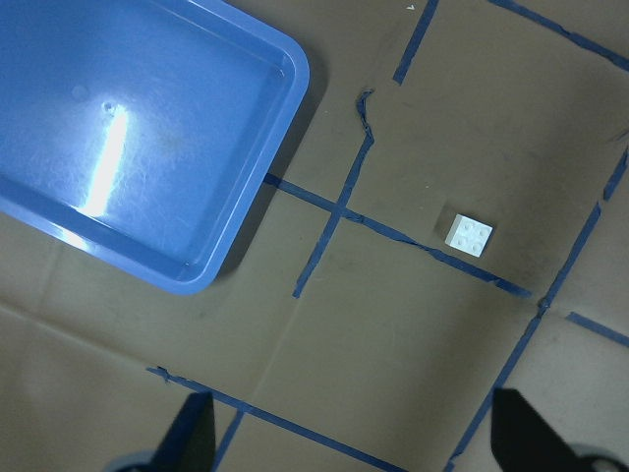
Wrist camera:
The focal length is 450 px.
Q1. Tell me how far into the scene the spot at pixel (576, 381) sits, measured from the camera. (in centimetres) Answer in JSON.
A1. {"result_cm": 49.0}

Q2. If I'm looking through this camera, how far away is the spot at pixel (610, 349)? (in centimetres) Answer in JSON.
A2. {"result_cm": 48.3}

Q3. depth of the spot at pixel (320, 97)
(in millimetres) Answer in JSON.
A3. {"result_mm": 441}

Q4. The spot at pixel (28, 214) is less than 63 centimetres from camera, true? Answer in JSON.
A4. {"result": true}

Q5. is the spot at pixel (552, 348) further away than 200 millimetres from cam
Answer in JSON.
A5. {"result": true}

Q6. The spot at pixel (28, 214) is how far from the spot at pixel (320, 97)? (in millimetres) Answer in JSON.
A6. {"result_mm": 304}

